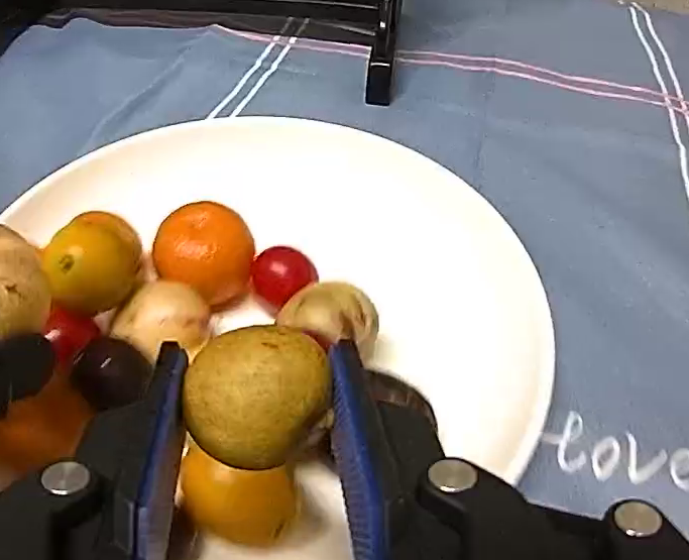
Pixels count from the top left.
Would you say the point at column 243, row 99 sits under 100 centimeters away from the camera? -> yes
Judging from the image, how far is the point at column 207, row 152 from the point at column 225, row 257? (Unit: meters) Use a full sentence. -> Measured point to point, the point at column 207, row 152 and the point at column 225, row 257 are 0.090 meters apart.
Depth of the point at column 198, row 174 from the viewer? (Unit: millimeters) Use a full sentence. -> The point at column 198, row 174 lies at roughly 315 millimeters from the camera.
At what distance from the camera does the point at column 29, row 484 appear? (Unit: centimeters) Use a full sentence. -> From where the picture was taken, the point at column 29, row 484 is about 7.3 centimeters away.
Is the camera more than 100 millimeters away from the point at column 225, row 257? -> yes
